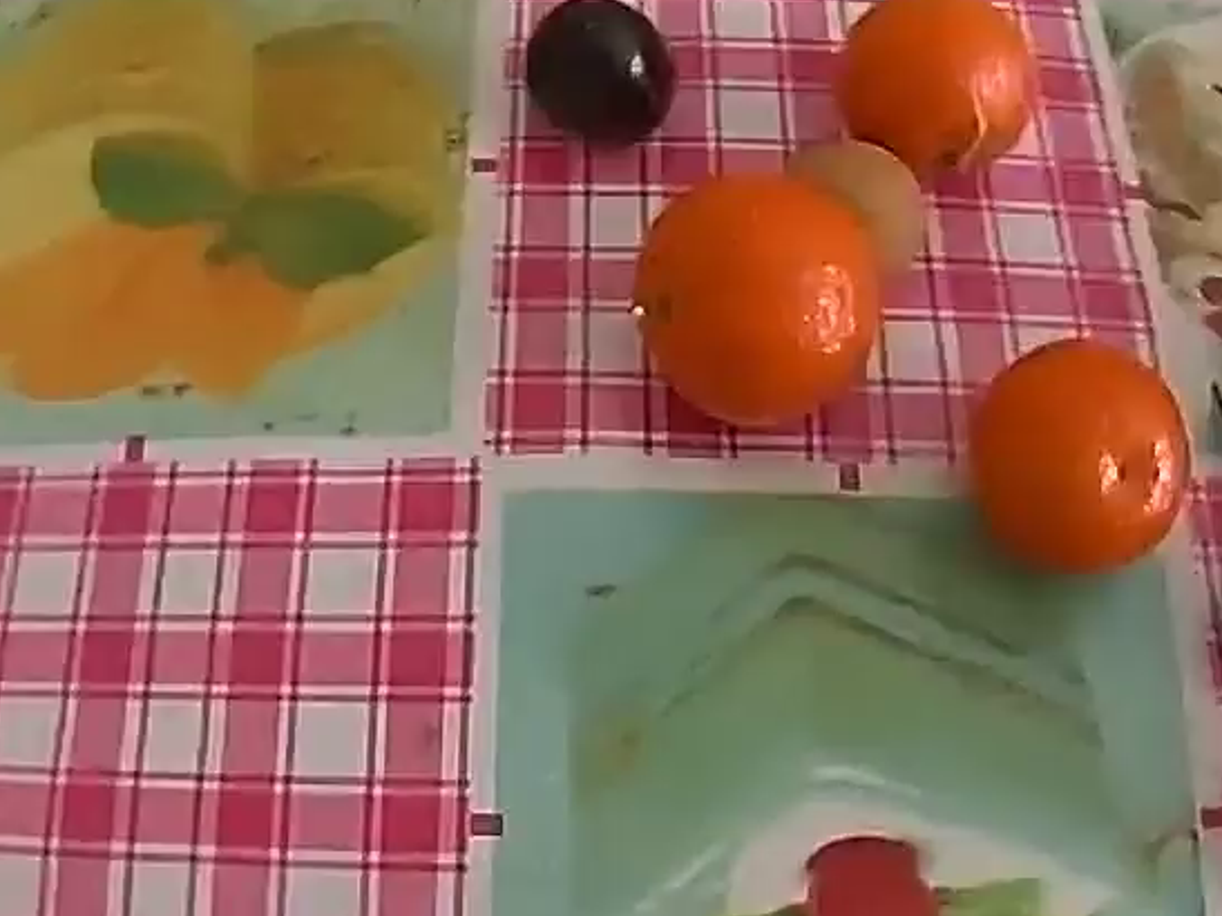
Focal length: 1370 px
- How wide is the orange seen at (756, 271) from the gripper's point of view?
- Approx. 3.7 cm.
